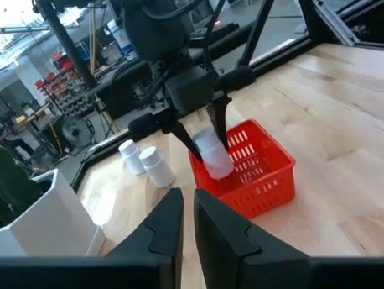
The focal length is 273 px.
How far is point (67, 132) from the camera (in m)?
3.821
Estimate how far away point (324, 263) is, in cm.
3.5
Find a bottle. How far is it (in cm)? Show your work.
Location: (211, 155)
Edge pixels: (202, 130), (225, 176)
Size in pixels = √((225 − 202)² + (176 − 130)²) = 51 px
Actual size ≈ 7.8 cm
Distance from the camera = focal length × actual size / size in pixels = 273 × 7.8 / 51 = 41.8 cm
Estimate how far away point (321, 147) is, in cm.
38.6
